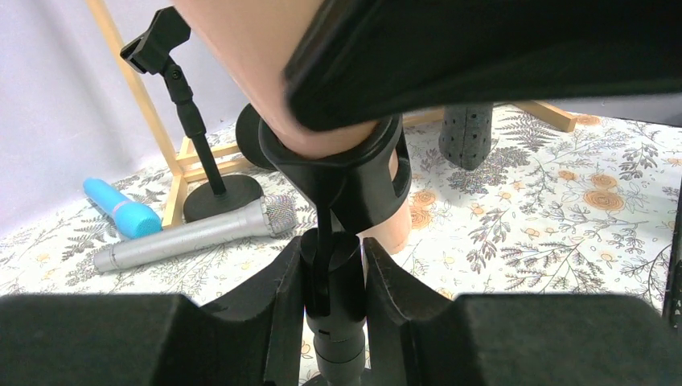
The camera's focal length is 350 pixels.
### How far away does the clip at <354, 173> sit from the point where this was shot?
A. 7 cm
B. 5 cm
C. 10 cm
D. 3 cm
C

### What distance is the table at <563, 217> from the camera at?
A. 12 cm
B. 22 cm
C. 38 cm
C

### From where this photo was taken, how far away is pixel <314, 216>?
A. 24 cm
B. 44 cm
B

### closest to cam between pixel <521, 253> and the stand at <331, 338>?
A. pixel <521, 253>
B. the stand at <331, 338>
B

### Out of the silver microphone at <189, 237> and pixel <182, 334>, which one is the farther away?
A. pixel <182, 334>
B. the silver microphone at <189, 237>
B

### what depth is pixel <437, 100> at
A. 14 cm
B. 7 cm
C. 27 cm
B

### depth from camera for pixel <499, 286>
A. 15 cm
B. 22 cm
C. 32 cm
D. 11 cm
C

